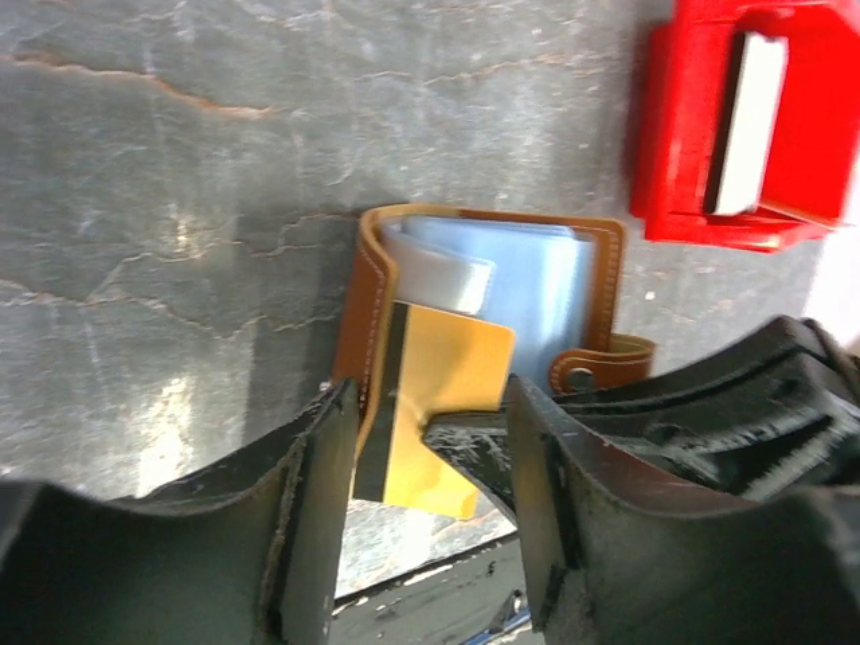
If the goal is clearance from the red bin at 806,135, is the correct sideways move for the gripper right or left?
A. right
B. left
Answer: B. left
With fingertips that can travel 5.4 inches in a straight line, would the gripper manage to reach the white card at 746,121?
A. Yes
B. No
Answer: B. No
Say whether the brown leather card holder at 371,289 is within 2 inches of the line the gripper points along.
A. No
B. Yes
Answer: B. Yes
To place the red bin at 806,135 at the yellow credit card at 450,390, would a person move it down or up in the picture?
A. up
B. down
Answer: B. down
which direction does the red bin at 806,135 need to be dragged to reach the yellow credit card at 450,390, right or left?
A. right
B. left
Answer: B. left
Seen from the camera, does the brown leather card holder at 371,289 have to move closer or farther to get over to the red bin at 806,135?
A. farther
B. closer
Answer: A. farther
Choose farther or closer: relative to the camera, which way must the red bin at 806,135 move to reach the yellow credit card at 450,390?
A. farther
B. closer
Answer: B. closer
